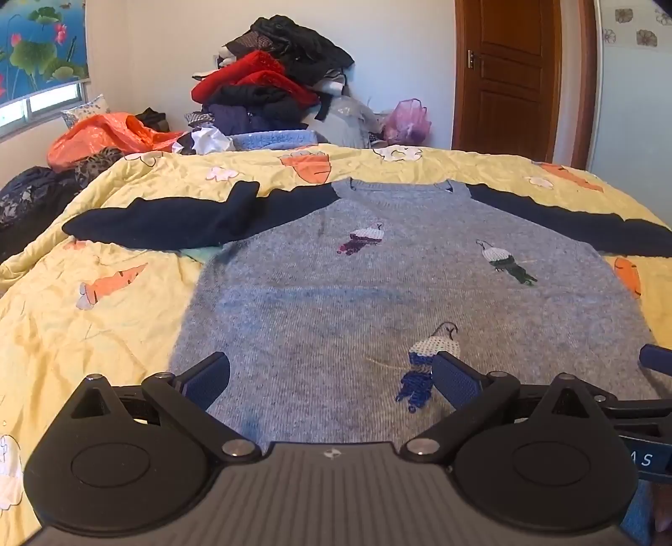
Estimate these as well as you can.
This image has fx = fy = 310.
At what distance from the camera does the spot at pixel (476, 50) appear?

1.603m

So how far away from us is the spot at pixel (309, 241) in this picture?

0.318m

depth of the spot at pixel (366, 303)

0.239m

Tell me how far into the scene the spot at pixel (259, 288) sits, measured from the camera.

0.254m

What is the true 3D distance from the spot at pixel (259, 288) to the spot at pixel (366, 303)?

0.088m

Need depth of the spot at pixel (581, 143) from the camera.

0.964m

